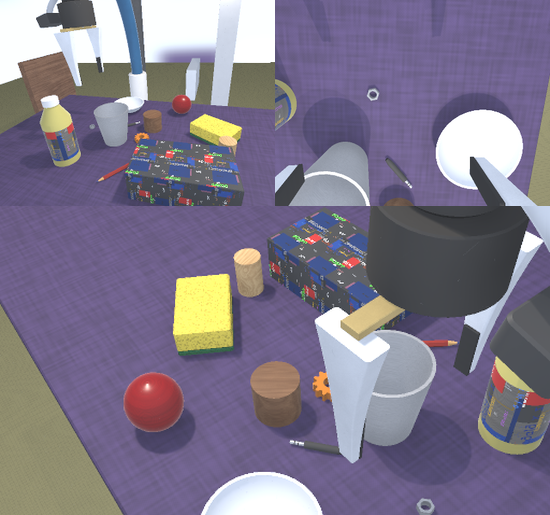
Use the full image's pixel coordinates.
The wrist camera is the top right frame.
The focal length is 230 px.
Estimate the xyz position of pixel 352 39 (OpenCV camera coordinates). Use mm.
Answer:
(-69, -72, 252)

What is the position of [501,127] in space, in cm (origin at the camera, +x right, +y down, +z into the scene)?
(10.7, 2.9, 28.4)

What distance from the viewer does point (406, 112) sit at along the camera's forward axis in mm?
282

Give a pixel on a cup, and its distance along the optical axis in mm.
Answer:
[333, 196], 272 mm

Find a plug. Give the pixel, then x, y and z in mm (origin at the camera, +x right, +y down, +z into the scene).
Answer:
[397,172], at (-19, 88, 296)

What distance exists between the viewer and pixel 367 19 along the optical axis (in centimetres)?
24.7

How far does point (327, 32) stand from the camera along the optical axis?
24.8cm

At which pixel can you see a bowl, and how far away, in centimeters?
[478,142], 29.5 centimeters

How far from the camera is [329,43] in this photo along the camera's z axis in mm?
252

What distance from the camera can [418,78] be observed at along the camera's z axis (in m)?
0.271

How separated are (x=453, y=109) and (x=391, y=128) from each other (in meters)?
0.080

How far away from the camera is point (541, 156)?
131.9 centimetres

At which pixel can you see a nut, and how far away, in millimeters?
(371,97), 269 millimeters

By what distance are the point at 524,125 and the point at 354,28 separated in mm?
238

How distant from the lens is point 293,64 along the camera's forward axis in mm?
255

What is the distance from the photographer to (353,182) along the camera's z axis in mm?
209
